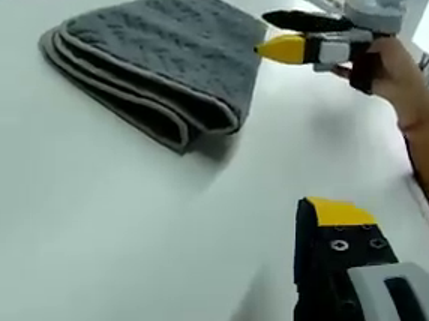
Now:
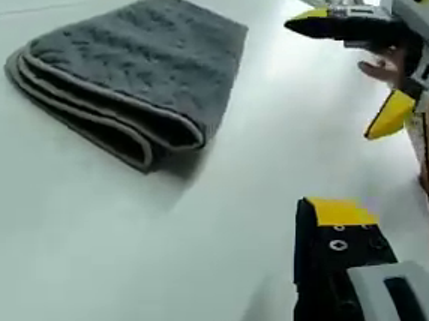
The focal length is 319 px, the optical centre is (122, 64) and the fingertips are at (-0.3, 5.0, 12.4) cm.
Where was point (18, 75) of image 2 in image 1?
[55, 53]
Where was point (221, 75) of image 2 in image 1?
[245, 68]
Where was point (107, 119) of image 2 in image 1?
[146, 100]
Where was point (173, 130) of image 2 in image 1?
[209, 113]
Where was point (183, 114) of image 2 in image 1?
[220, 99]
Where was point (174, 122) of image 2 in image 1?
[212, 105]
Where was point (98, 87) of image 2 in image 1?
[138, 69]
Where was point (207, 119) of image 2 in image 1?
[240, 105]
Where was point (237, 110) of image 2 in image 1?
[262, 101]
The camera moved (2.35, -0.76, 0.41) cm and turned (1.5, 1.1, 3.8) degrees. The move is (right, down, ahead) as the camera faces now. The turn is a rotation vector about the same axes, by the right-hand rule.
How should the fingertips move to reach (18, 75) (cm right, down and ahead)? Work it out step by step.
Match in image 1: (55, 53)
Lens distortion: too large to triangulate
Estimated depth ≈ 24.8 cm
Right of the camera ≈ -8.4 cm
Down from the camera ≈ 0.9 cm
From the fingertips = (right, down, depth) − fingertips = (-8.4, 0.9, 24.8) − (-0.3, 5.0, 12.4) = (-8.1, -4.1, 12.4) cm
Between the fingers? no
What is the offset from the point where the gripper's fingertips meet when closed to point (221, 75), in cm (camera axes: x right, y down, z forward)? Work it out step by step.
Match in image 1: (245, 68)
Lens distortion: too large to triangulate
Estimated depth ≈ 30.3 cm
Right of the camera ≈ 9.8 cm
Down from the camera ≈ 1.1 cm
From the fingertips = (right, down, depth) − fingertips = (9.8, 1.1, 30.3) − (-0.3, 5.0, 12.4) = (10.1, -3.9, 17.9) cm
Between the fingers? no
